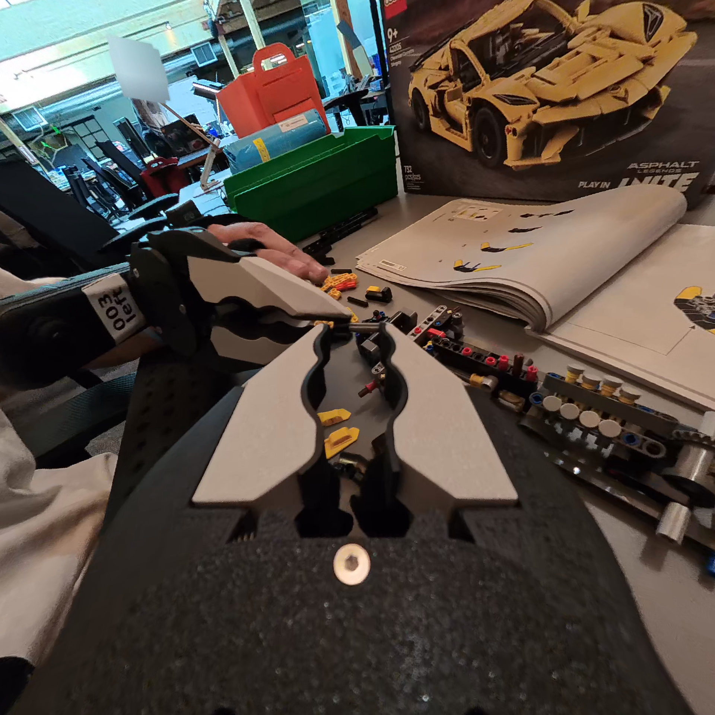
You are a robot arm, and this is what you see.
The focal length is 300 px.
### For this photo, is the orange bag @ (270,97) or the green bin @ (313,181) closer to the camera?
the green bin

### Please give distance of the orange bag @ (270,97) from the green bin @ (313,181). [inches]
around 38.6 inches

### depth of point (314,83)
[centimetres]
around 117.9 centimetres

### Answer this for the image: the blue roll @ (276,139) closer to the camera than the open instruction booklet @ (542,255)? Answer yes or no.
no

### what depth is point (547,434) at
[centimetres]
around 16.6 centimetres

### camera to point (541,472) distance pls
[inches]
around 2.7 inches

